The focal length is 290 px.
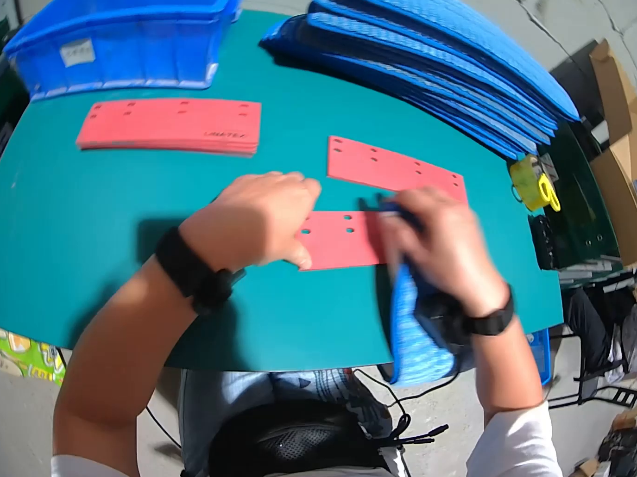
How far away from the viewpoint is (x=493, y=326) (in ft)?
0.699

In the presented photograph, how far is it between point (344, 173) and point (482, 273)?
19.3 cm

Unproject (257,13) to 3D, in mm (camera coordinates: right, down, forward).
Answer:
(-122, -436, 412)

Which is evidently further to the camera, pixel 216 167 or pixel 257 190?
pixel 216 167

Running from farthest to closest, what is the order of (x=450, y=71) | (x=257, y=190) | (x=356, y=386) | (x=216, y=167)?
(x=356, y=386)
(x=450, y=71)
(x=216, y=167)
(x=257, y=190)

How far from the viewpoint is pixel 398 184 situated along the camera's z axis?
1.162 ft

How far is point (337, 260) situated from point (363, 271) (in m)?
0.031

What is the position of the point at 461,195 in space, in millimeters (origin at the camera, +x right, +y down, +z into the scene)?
(214, -67, 389)

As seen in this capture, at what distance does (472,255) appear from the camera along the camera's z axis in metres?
0.223

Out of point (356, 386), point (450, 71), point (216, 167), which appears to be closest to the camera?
point (216, 167)

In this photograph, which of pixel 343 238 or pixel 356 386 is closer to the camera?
pixel 343 238

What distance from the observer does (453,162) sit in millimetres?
443

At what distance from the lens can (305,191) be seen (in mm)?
229

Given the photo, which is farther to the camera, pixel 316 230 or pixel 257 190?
pixel 316 230

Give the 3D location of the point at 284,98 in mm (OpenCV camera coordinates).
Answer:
(-47, -191, 353)

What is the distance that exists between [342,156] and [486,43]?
0.272m

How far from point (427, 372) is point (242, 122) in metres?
0.354

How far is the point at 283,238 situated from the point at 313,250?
82mm

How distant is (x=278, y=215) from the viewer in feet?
0.655

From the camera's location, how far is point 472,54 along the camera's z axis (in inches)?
11.82

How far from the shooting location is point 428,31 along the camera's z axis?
27.7cm

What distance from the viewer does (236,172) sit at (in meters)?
0.299

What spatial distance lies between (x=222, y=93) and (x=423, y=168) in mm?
296
